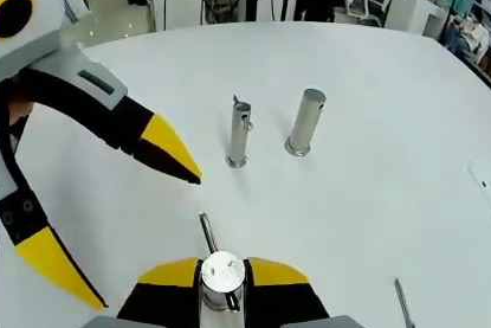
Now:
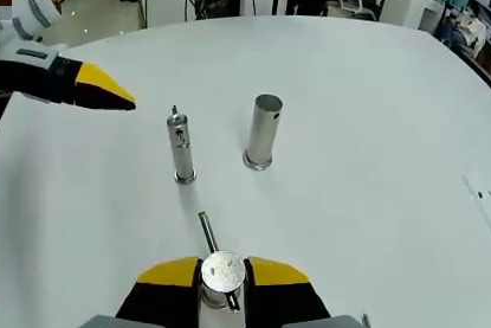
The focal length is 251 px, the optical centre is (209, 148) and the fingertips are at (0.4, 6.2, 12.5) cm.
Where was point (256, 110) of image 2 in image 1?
[304, 101]
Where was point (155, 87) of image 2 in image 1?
[178, 87]
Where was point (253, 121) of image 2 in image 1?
[299, 111]
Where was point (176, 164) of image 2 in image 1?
[229, 148]
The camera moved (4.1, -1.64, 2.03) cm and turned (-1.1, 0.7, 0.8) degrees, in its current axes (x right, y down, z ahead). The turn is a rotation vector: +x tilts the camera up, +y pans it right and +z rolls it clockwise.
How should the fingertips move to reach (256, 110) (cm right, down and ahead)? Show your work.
Same point in image 1: (304, 101)
Lens distortion: too large to triangulate
Estimated depth ~ 17.2 cm
Right of the camera = (x - centre x) * depth / focal length = (256 - 209) * 17.2 / 251 = 3.2 cm
Down from the camera = (y - centre y) * depth / focal length = (110 - 148) * 17.2 / 251 = -2.6 cm
Offset = (right, down, depth) - fingertips = (3.2, -2.6, 17.2) - (0.4, 6.2, 12.5) = (2.8, -8.8, 4.7) cm
Would the fingertips close on that exact spot? no
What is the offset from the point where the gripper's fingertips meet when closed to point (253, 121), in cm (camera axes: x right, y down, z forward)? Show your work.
Same point in image 1: (299, 111)
Lens distortion: too large to triangulate
Estimated depth ~ 18.2 cm
Right of the camera = (x - centre x) * depth / focal length = (253 - 209) * 18.2 / 251 = 3.2 cm
Down from the camera = (y - centre y) * depth / focal length = (121 - 148) * 18.2 / 251 = -2.0 cm
Offset = (right, down, depth) - fingertips = (3.2, -2.0, 18.2) - (0.4, 6.2, 12.5) = (2.8, -8.2, 5.7) cm
Would the fingertips close on that exact spot? no
